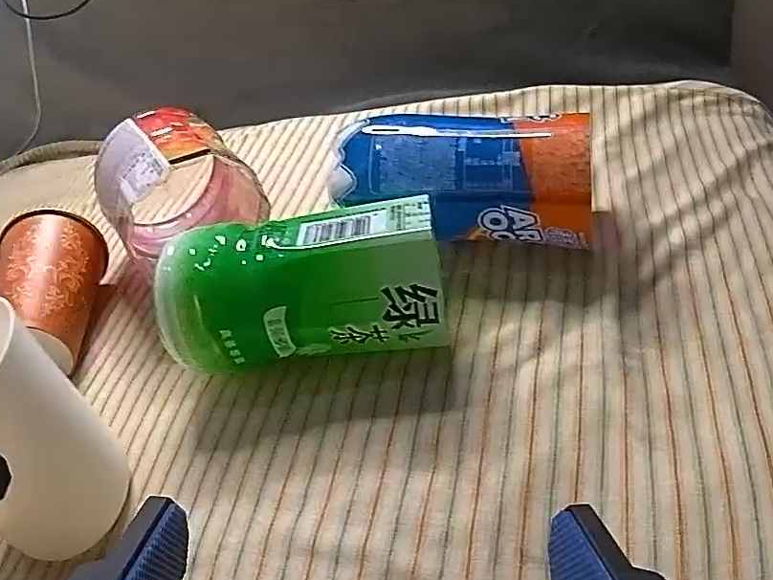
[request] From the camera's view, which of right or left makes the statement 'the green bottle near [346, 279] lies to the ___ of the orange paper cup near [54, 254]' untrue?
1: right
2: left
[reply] 2
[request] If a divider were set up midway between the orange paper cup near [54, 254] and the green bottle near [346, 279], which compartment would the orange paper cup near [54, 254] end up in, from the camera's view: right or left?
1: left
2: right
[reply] 1
